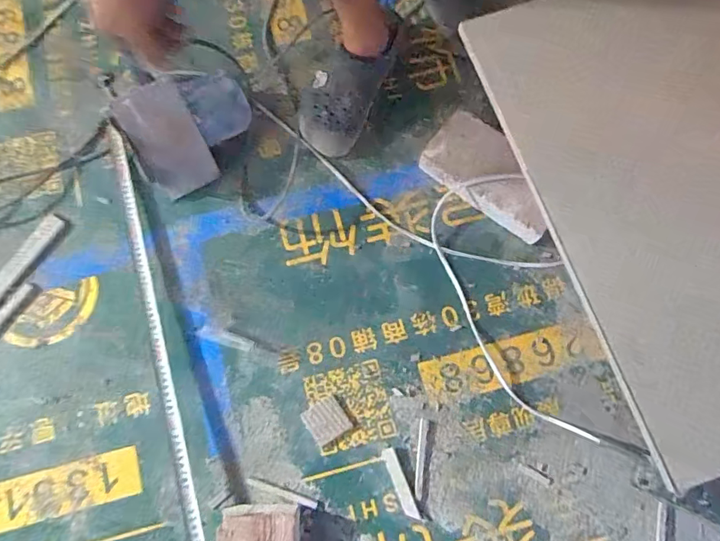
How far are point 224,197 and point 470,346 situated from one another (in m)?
0.45

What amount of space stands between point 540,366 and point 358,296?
292 mm

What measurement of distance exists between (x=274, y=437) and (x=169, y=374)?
175mm

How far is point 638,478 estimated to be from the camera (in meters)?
0.66

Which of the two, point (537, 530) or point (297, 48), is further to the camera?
point (297, 48)

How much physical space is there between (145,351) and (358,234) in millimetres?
373

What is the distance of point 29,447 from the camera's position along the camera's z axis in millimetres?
661

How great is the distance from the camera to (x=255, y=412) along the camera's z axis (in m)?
0.68

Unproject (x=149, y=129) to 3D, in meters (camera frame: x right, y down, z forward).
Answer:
(-0.309, -0.206, 0.681)

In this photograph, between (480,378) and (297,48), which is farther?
(297,48)

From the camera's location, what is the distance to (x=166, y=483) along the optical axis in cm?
65.3

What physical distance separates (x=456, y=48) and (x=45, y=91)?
0.71 meters

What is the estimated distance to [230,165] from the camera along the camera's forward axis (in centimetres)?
75.4

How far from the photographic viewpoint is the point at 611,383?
0.71 metres

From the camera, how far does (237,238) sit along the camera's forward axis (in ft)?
2.44

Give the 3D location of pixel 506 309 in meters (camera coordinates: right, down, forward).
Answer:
(0.224, 0.059, 0.727)

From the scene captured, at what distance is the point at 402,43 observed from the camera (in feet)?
2.71

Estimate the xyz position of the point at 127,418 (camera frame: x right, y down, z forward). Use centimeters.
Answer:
(-33.9, 21.6, 67.3)

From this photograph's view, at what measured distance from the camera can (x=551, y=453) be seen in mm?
682

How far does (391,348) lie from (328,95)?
415mm

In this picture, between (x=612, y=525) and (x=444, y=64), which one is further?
(x=444, y=64)
